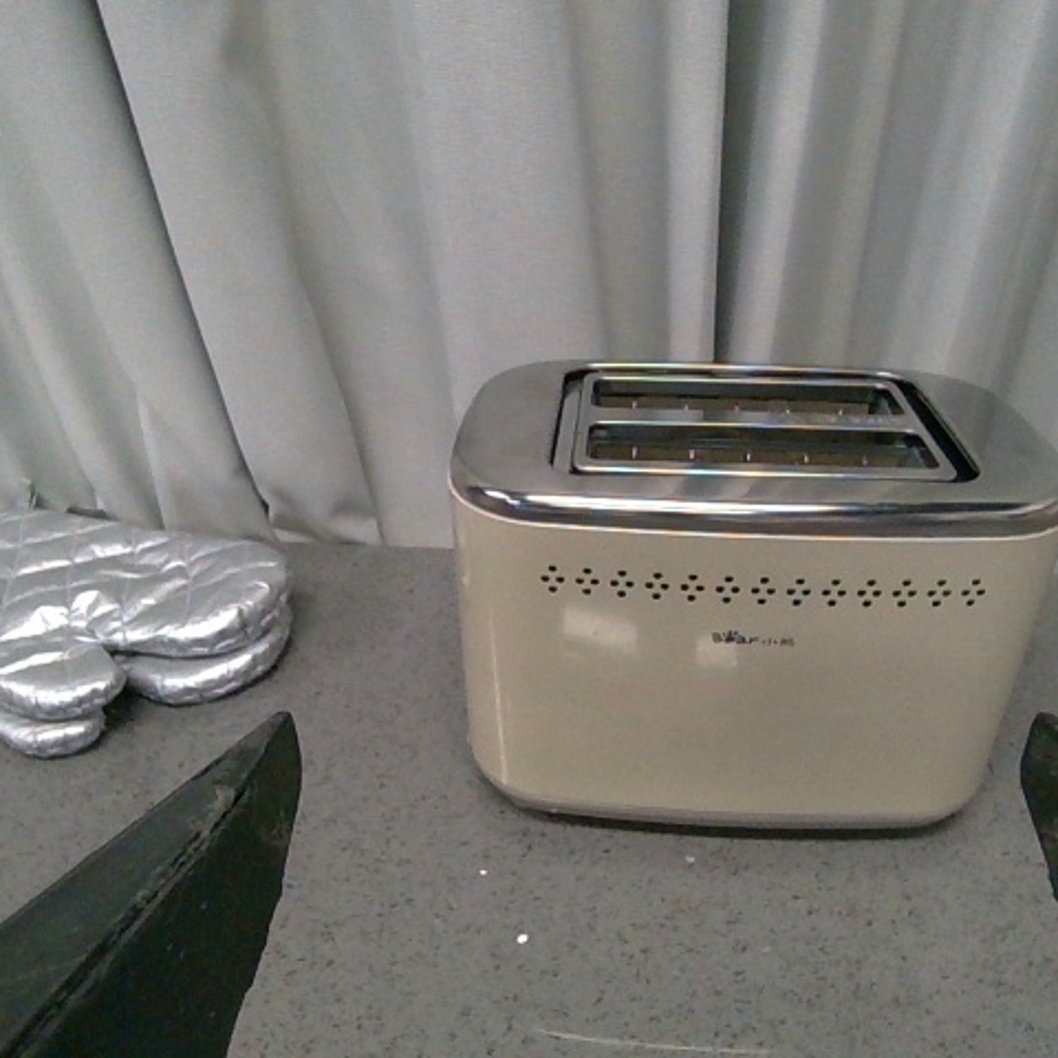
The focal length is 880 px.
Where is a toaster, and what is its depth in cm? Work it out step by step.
Position in the image: (759, 598)
Edge pixels: (459, 586), (1039, 608)
Size in the image = sqrt((1039 - 459)**2 + (608 - 586)**2) = 580 px
Real size ~ 23.1 cm
Depth = focal length * real size / size in the image = 880 * 23.1 / 580 = 35.0 cm
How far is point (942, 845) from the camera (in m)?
0.41
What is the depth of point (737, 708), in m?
0.36
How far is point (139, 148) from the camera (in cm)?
50.2
